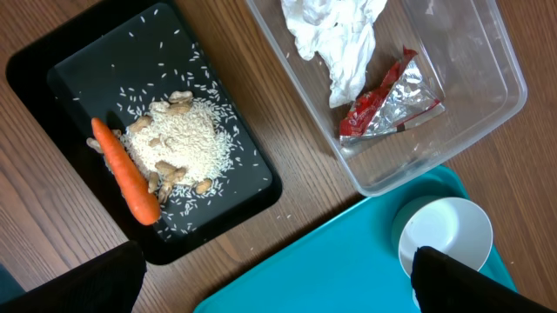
> teleop check: sideways distance from claw to the foil wrapper located at (388, 99)?
[a] right 119 millimeters [b] left 119 millimeters
a
> Robot, how far forward along the approach axis is the black tray located at (244, 188) from your fingertips?
[a] 233 millimeters [b] 512 millimeters
a
> Relative to the gripper, how far over to the left or right is the black tray located at (244, 188)?
[a] left 45 millimeters [b] right 45 millimeters
a
